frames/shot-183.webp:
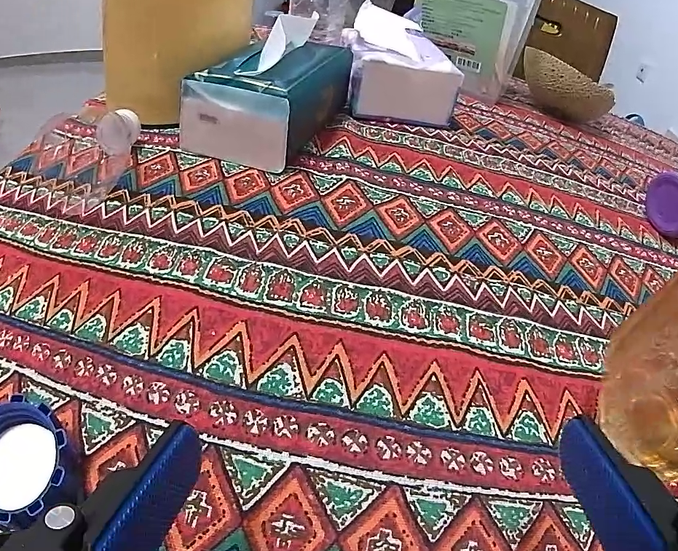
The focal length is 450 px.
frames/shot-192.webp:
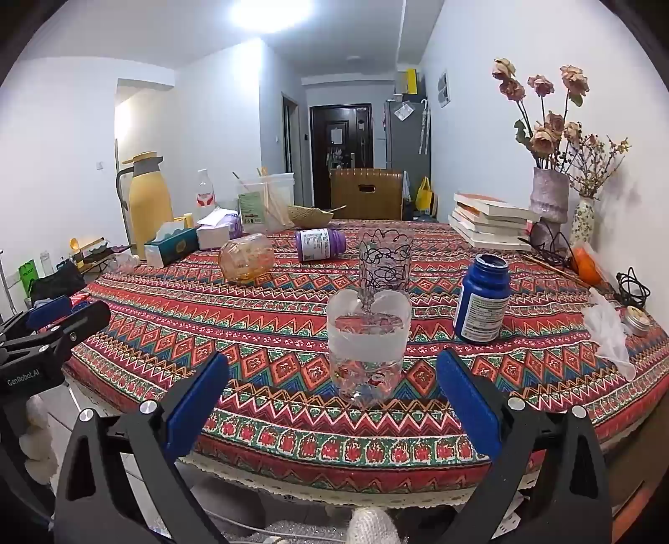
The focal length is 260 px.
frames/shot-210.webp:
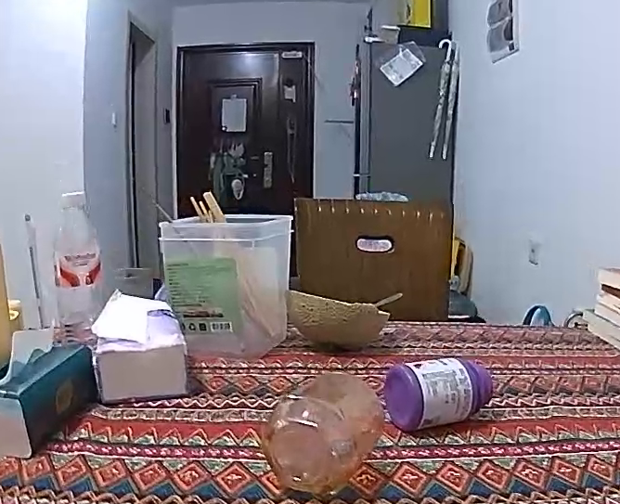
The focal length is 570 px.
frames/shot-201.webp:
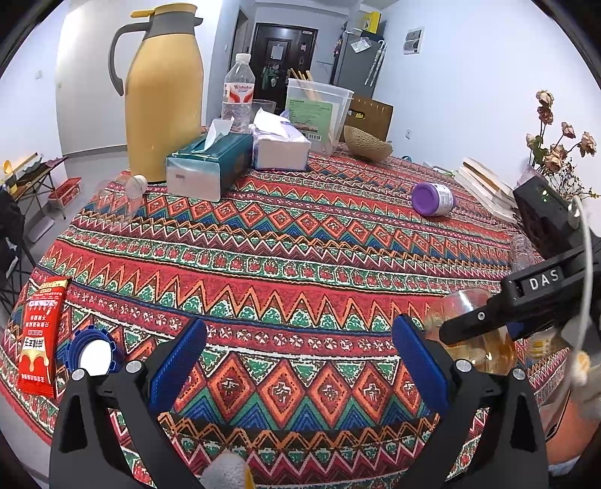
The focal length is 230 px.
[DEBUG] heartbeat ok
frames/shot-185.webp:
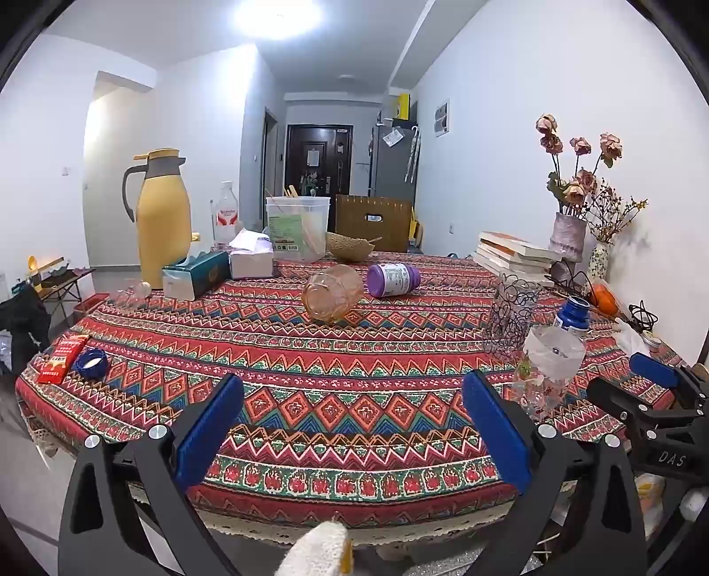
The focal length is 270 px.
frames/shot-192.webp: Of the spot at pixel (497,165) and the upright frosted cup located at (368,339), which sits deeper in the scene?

The spot at pixel (497,165)

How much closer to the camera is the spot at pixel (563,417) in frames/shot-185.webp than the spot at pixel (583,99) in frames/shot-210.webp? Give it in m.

1.493 meters

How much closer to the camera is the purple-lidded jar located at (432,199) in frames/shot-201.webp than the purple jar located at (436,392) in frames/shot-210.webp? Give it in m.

0.145 meters

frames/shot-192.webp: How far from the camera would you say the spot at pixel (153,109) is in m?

Around 2.449 meters

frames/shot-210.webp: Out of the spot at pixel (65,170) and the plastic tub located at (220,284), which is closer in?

The plastic tub located at (220,284)

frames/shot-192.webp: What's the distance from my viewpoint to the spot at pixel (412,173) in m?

Around 2.953 meters

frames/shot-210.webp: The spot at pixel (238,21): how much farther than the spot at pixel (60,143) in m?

Around 2.123 meters

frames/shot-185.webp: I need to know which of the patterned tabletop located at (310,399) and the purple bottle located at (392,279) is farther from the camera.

The purple bottle

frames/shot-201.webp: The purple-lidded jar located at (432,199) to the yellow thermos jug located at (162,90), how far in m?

Around 0.472 meters

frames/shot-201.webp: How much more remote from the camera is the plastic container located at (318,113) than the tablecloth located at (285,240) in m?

Around 0.190 meters

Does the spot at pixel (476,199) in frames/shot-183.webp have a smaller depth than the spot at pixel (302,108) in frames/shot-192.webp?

Yes

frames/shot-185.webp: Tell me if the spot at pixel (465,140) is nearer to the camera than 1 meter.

No

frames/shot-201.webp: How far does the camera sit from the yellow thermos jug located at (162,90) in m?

Around 0.226 meters

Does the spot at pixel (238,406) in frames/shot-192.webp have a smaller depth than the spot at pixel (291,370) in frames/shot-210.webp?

Yes

